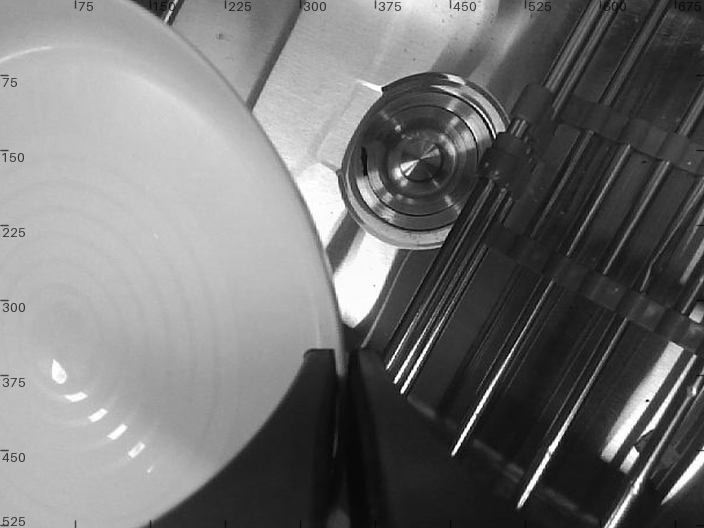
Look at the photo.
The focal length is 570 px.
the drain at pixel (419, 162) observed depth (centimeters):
43.2
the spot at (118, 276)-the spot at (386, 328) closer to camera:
spot at (118, 276)
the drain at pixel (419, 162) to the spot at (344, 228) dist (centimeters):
7.6
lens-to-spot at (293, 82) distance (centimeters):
47.1
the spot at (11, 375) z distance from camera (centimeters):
15.7
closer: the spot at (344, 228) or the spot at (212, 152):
spot at (212, 152)
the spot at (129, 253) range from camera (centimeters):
14.4
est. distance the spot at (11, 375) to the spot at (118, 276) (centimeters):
4.5
